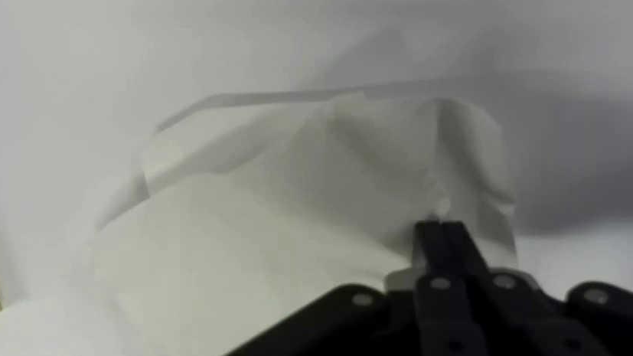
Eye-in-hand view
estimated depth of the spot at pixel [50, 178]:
21.0 cm.
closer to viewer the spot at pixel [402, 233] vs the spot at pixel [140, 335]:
The spot at pixel [402, 233].
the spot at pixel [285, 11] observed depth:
18.3 cm.
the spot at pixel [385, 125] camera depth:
16.6 cm.
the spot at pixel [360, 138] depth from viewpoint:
16.8 cm.
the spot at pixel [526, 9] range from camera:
16.5 cm.
